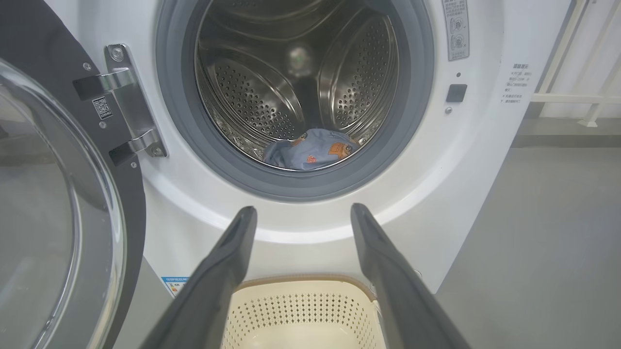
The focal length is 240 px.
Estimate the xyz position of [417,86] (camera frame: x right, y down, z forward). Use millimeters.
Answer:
(126, -98, 276)

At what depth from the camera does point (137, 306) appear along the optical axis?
1.653 feet

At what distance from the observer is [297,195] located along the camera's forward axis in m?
0.37

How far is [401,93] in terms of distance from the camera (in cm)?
29.5

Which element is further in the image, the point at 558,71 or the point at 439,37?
the point at 558,71

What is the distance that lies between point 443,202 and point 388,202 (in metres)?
0.08

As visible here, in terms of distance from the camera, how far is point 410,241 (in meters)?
0.40

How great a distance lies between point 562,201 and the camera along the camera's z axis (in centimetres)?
78.3

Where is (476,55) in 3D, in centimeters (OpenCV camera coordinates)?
(18.7, -12.9, 25.9)

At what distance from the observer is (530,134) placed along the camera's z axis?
43.55 inches

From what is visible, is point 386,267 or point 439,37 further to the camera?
point 439,37

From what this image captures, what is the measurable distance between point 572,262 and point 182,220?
0.92 meters

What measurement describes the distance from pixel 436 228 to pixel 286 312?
0.32 metres

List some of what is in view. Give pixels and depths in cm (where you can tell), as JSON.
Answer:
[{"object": "steel drum", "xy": [252, 92], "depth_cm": 54.8}, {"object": "door", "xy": [48, 194]}]

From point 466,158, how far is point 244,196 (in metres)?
0.32

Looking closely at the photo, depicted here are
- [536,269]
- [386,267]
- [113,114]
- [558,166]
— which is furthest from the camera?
[558,166]

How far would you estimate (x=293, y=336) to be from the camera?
1.522 feet

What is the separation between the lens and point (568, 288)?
513mm
